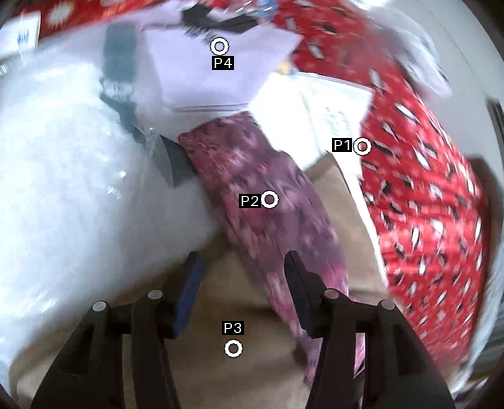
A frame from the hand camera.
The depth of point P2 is 0.137 m.
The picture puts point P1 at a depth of 0.323 m.
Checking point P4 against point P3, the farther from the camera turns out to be point P4.
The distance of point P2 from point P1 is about 0.291 m.
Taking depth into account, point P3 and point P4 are 0.270 m apart.
